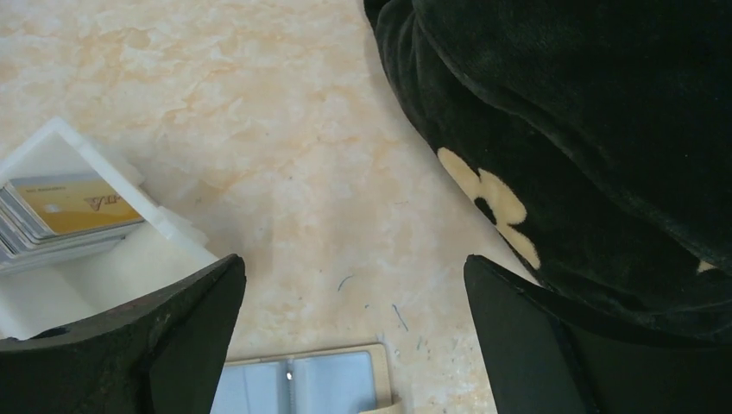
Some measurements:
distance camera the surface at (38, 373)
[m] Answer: Estimated at 0.053 m.
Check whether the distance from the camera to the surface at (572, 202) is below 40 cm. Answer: Yes.
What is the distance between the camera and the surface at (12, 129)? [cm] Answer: 36.6 cm.
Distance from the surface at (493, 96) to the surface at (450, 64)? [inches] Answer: Estimated: 1.5 in.
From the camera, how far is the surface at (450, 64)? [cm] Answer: Estimated at 23.7 cm.
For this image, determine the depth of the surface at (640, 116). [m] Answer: 0.173 m from the camera.
